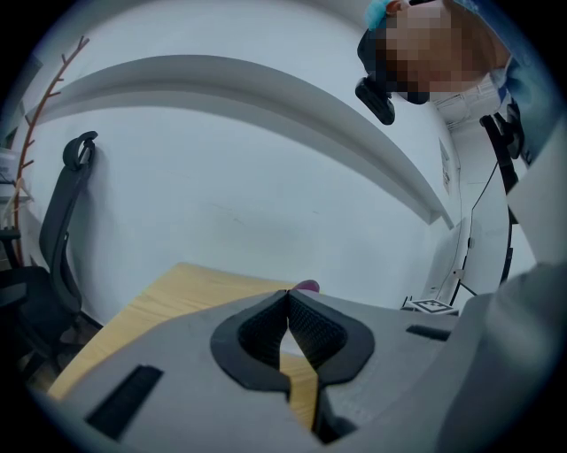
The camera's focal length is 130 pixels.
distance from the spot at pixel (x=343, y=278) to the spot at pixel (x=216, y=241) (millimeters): 655
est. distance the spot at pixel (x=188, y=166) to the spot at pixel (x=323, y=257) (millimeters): 696
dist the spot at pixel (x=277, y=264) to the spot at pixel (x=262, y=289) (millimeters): 136
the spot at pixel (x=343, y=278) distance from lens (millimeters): 673
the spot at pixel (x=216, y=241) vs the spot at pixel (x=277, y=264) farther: spot at pixel (x=277, y=264)
